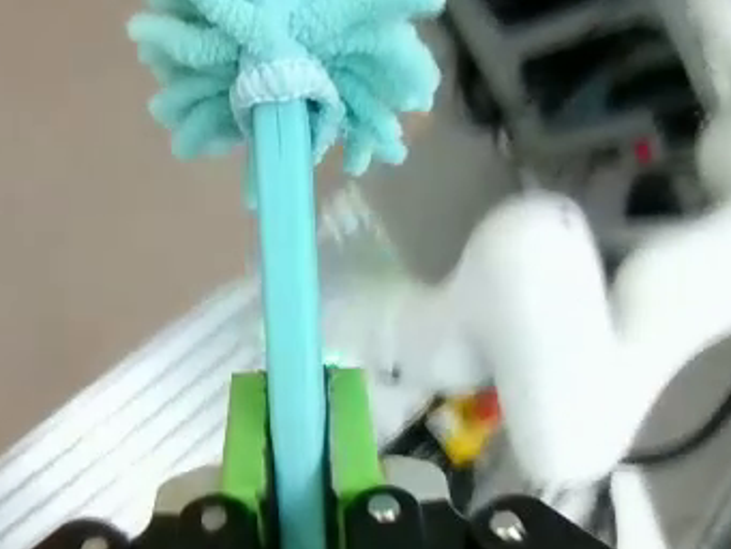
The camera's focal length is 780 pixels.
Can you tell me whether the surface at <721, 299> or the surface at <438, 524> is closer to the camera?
surface at <438, 524>
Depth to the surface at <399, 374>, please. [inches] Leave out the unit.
32.7
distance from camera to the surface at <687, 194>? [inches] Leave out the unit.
109.3
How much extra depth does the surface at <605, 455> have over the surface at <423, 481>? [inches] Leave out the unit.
21.9
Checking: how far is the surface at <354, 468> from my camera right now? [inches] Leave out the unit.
4.6
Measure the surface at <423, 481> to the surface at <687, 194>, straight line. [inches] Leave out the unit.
115.7
